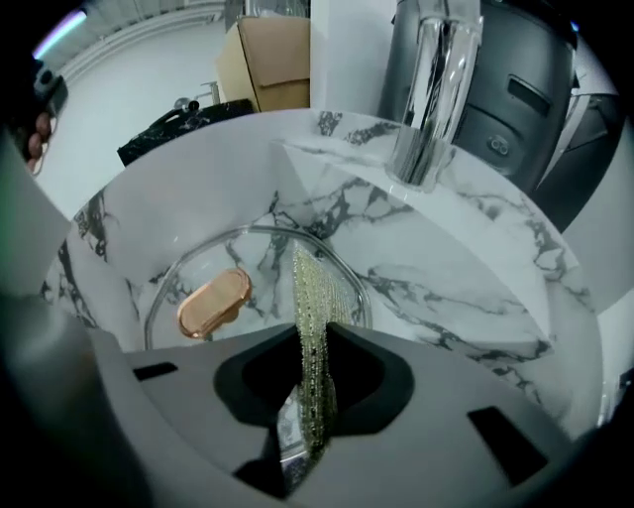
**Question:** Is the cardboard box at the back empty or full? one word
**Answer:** Unknown

**Question:** how much farther is the spot at pixel (x=287, y=201) compared to the spot at pixel (x=289, y=152)
**Answer:** Approximately 8.1 cm.

**Question:** depth check: the spot at pixel (x=246, y=216) vs the spot at pixel (x=457, y=227), which is farther
**Answer:** The spot at pixel (x=246, y=216).

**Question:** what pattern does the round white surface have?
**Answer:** Dark grey marble veining

**Question:** Could you estimate how far the point at (x=446, y=263) is from the camera?
**Answer:** Approximately 9.4 cm.

**Question:** Which sits in front relative to the camera, the spot at pixel (x=356, y=212) or the spot at pixel (x=310, y=237)?
**Answer:** The spot at pixel (x=356, y=212).

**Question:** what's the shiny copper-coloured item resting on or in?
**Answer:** It's in a shallow clear tray with a rounded rim.

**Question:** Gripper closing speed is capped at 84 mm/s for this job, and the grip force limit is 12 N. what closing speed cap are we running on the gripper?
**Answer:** The gripper closing speed is capped at 84 mm/s.

